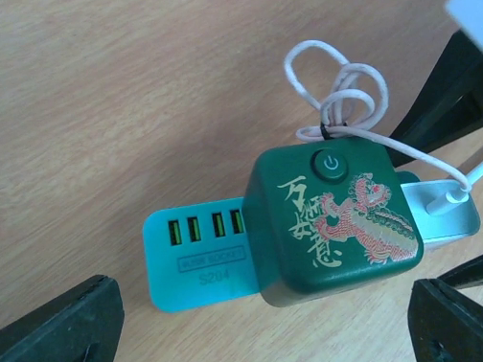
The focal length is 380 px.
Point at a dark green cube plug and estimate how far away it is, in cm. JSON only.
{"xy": [331, 227], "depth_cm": 13.5}
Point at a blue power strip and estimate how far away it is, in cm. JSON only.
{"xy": [196, 248], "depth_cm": 18.2}
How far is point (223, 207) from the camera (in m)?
0.192
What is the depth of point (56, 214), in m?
0.204
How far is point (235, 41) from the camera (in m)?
0.269
